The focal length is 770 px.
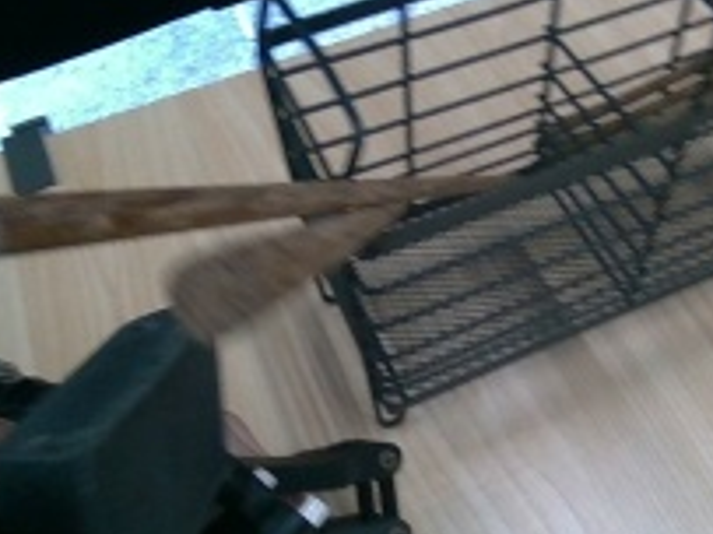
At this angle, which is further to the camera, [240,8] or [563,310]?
[240,8]

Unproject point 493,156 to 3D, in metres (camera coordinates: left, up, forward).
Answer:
(-0.066, 0.052, 0.359)

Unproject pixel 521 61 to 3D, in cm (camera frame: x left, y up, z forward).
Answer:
(-8.9, 11.0, 40.7)

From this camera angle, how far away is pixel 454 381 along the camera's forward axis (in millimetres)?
290

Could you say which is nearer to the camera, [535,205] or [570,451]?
[570,451]

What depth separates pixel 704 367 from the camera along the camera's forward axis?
0.927 feet

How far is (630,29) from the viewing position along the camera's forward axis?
1.345ft

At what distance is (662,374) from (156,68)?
1.32m

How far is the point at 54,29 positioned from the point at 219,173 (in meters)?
0.88

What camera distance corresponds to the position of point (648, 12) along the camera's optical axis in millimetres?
418

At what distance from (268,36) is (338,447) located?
12.0 centimetres

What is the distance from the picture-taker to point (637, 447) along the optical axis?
0.874 feet

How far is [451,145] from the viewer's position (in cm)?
36.6

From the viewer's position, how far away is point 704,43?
39.6cm

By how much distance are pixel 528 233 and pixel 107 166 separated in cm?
21.0

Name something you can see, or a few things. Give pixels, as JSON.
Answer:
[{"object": "wooden chopsticks", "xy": [201, 216]}]

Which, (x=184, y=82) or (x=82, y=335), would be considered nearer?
(x=82, y=335)

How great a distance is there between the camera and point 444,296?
0.32 m
